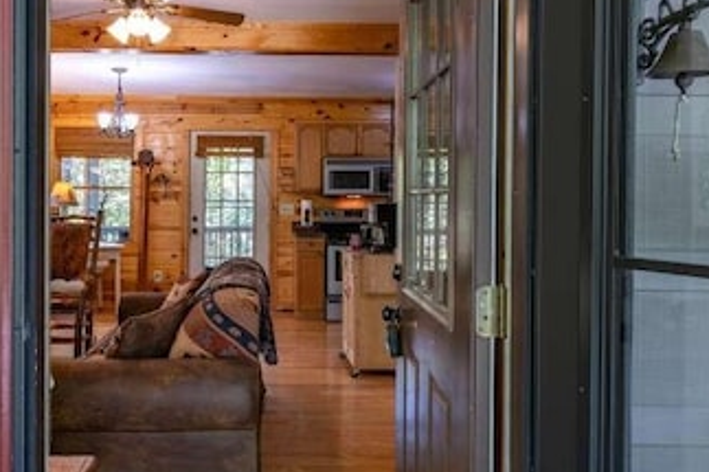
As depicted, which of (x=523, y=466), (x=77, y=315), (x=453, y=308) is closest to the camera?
(x=523, y=466)

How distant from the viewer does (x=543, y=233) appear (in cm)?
127

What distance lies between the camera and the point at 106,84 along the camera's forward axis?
7.05 meters

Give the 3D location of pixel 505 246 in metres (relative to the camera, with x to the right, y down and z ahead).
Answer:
(0.27, 0.02, 1.41)

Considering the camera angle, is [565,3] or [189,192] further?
[189,192]

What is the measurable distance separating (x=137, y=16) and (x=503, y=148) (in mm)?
2542

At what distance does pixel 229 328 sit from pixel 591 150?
84.6 inches

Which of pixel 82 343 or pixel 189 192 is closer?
pixel 82 343

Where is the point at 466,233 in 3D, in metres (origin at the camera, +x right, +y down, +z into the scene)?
(0.23, -0.01, 1.60)

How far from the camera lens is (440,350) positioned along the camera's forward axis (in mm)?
1840

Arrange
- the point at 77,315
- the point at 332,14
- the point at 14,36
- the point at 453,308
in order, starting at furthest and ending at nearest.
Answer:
the point at 77,315 > the point at 332,14 > the point at 453,308 > the point at 14,36

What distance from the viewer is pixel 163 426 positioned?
2833mm

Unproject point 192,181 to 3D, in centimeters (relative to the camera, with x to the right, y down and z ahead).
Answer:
(-196, -66, 849)

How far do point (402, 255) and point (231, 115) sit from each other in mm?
6472

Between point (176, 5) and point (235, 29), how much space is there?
70 cm

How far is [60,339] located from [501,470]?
4.76 metres

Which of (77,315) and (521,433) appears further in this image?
(77,315)

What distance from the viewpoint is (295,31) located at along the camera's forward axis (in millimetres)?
4387

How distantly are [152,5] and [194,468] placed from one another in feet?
6.97

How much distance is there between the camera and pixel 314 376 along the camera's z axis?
5398 millimetres

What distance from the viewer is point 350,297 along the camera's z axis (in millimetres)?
5748

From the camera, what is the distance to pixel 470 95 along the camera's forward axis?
1553mm

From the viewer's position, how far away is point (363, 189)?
27.8 feet
